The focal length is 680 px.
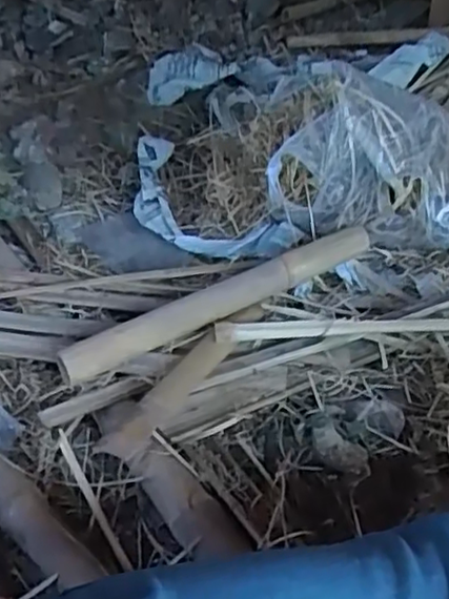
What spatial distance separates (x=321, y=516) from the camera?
28.63 inches

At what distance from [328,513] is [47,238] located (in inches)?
22.68

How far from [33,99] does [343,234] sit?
87.4 centimetres

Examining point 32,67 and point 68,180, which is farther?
point 32,67

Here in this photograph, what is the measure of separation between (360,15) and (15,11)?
2.998ft

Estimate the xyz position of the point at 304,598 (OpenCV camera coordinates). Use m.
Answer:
(0.053, 0.198, 0.449)

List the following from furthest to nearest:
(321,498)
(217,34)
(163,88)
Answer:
(217,34) > (163,88) > (321,498)

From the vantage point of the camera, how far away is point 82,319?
876 mm

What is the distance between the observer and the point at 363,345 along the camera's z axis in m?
0.87

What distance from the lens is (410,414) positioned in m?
0.83

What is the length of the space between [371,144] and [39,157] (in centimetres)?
66.6

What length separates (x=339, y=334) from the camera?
825 millimetres

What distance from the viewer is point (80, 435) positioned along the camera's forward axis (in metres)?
0.79

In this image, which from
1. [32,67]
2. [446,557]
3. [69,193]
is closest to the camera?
[446,557]

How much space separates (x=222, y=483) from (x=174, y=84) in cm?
105.7

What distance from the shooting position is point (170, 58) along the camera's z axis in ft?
5.12

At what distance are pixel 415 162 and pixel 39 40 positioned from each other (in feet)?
3.80

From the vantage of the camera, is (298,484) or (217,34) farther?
(217,34)

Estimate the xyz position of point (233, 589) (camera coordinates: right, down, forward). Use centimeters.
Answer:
(0.6, 19.1, 44.6)

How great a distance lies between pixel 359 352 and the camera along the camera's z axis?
2.837ft

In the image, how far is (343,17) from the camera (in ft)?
5.91

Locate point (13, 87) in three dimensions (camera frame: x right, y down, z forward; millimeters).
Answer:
(-461, -462, 1480)

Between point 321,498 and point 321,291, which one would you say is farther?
point 321,291
